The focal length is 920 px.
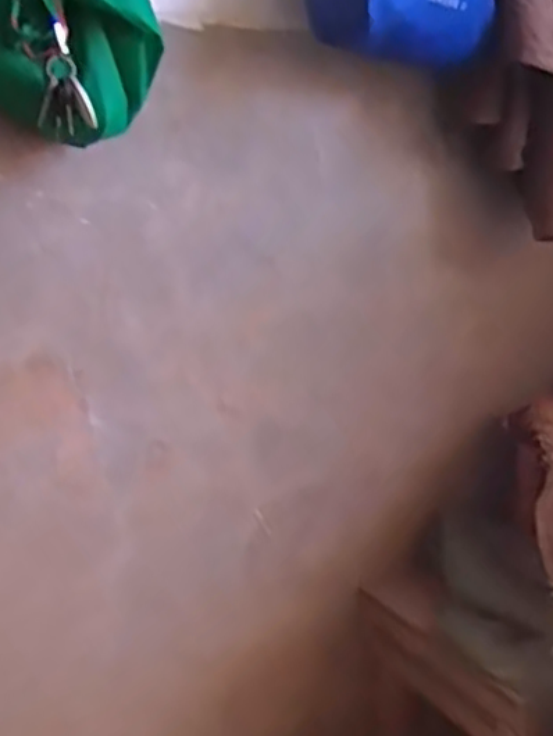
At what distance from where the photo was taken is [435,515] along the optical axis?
1.484 meters

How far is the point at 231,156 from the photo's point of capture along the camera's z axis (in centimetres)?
120.2

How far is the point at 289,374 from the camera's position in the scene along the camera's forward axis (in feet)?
4.304

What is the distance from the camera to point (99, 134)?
1.014m

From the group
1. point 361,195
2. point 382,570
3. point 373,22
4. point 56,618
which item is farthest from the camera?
point 382,570

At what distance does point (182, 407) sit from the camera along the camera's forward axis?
124.2cm

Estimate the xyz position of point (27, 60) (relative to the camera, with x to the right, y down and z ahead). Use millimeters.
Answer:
(-265, -325, 940)

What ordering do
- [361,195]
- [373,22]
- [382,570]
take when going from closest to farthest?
[373,22] → [361,195] → [382,570]

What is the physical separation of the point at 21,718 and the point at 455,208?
0.930 m

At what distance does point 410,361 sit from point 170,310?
1.302 feet

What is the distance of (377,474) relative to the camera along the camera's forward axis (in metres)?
1.409

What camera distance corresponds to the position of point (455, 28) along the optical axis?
1.186 meters

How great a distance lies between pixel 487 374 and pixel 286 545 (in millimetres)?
408

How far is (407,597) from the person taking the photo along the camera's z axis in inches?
57.49

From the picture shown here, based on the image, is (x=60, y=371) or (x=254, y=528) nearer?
(x=60, y=371)

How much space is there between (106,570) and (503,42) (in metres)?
0.882

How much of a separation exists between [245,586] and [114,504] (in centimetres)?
24.3

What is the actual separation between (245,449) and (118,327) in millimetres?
266

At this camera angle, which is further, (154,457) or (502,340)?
(502,340)

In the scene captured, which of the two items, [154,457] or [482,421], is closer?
[154,457]

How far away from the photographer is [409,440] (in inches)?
55.85

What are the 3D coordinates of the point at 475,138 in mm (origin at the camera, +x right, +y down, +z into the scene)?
(294, -339, 1337)

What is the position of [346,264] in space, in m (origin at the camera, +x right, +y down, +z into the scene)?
(0.101, -0.149, 1.320)
